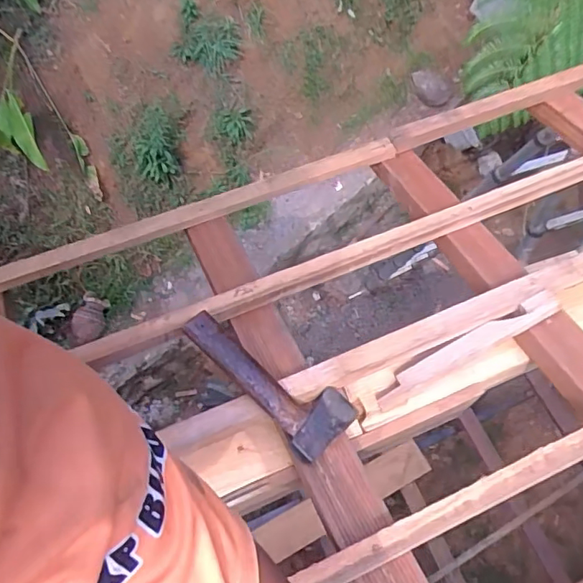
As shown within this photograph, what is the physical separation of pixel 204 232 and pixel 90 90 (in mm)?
2054

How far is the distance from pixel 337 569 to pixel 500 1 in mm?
2561

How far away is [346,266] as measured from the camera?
2.610 ft

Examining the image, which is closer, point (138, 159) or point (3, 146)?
point (3, 146)

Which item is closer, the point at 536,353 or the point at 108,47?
the point at 536,353

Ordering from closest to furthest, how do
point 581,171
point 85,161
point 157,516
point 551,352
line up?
1. point 157,516
2. point 551,352
3. point 581,171
4. point 85,161

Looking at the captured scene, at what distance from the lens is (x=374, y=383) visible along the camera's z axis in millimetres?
756

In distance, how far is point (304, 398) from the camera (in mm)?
677

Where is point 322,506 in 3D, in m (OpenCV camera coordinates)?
(0.035, 0.250, 0.622)

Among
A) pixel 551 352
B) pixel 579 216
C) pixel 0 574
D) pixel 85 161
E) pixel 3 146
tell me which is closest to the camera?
pixel 0 574

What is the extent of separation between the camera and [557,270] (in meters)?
0.769

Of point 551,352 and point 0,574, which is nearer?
point 0,574

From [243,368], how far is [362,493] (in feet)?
0.664

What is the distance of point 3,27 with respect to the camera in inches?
93.56

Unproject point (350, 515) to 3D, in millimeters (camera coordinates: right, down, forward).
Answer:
(67, 254, 609)

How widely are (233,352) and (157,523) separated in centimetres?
39.2

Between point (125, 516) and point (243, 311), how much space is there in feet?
1.737

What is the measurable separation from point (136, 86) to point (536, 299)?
2389 millimetres

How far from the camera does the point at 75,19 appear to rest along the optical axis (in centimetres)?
243.0

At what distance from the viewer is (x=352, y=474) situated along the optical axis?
0.641 metres

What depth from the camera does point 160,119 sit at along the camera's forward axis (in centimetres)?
262.6

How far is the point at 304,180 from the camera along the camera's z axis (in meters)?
0.908

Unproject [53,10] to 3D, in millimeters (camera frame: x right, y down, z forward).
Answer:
(-1074, -1268, 2401)
